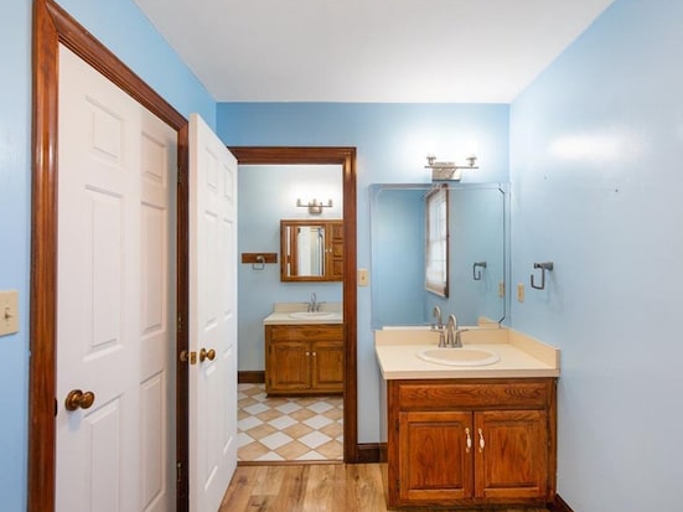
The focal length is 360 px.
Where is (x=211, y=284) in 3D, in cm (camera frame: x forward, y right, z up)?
(174, -63, -14)

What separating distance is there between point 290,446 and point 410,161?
83.7 inches

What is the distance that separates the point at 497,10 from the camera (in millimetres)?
1418

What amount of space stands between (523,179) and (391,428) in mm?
1613

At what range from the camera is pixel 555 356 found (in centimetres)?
175

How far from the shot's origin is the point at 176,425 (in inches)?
68.5

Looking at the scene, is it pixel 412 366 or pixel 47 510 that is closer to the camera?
pixel 47 510

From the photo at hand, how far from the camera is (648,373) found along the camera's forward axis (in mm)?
1220

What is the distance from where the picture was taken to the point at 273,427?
9.21 ft

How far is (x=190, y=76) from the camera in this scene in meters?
1.91

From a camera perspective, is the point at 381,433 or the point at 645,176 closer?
the point at 645,176

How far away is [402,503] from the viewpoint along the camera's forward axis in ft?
5.73

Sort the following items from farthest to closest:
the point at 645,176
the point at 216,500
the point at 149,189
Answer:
the point at 216,500
the point at 149,189
the point at 645,176

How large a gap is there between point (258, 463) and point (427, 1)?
104 inches

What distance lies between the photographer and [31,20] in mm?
943

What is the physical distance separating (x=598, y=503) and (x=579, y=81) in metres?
1.83

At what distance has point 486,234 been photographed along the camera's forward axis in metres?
2.34

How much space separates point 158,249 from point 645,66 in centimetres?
200

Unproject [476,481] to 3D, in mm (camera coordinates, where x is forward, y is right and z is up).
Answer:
(1756, 673, -1122)

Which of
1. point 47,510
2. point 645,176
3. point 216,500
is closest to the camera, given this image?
point 47,510

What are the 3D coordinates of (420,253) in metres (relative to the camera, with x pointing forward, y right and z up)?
(2.35, 0.53, 0.02)

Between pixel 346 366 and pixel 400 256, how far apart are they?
0.80m

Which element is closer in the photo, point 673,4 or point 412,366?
point 673,4
